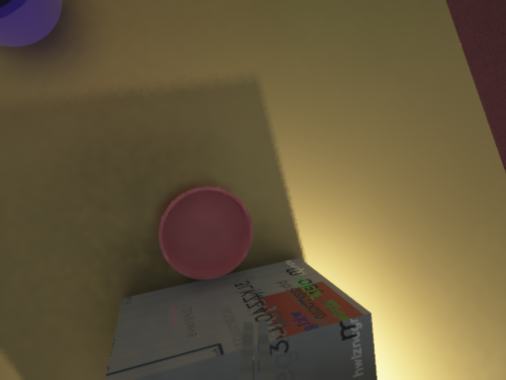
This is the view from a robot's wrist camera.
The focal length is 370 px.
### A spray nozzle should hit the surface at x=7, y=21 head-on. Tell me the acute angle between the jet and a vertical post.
88°

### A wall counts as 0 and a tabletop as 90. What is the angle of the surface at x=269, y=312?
0°

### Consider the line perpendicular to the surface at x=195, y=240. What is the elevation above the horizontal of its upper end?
90°

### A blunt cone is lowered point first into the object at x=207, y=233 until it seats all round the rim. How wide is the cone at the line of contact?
6 centimetres

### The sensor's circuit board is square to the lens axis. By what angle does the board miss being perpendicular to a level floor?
74°

